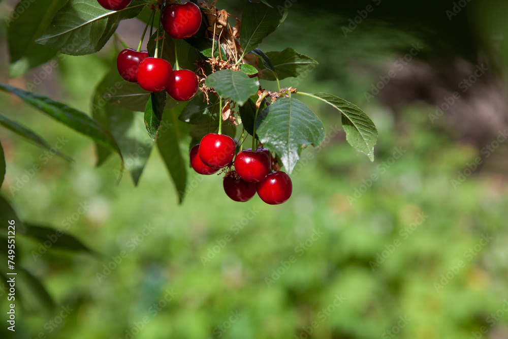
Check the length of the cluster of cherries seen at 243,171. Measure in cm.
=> 6 cm
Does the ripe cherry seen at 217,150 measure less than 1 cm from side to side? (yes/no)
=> no
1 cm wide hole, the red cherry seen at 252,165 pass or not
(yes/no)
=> no
